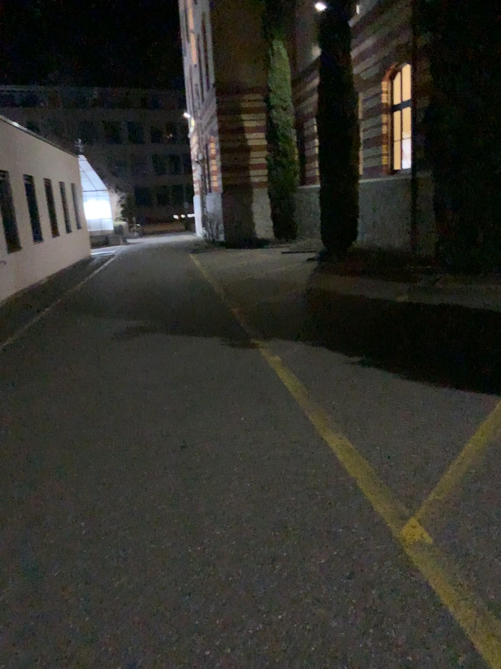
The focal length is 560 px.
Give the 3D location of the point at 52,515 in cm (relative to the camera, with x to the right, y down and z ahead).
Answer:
(-105, 100, 296)

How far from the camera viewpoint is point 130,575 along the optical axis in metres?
2.41

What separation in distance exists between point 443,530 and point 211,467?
1.38 m

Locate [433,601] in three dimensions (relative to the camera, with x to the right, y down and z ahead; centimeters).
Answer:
(68, 102, 207)

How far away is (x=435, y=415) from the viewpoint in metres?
3.78

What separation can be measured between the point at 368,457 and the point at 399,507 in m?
0.54

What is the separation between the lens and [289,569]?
2342 mm

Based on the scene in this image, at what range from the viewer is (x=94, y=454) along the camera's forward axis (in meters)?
3.65

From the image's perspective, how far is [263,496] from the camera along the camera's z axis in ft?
9.65

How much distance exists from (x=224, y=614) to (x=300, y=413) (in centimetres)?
204

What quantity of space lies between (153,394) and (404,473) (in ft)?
7.77

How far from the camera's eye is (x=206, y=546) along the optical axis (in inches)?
101

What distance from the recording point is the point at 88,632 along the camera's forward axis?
209 centimetres

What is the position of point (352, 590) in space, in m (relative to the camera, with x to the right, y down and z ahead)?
(0.41, 1.04, 2.19)

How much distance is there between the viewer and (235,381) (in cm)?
488

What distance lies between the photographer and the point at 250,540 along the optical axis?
257cm

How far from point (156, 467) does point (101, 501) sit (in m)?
0.43
